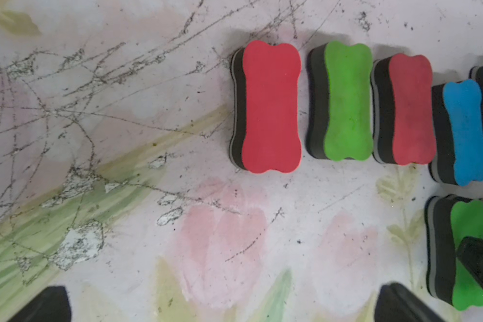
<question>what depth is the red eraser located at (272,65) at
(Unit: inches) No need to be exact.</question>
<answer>About 7 inches.</answer>
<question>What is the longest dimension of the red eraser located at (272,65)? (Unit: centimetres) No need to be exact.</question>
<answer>About 7 centimetres.</answer>
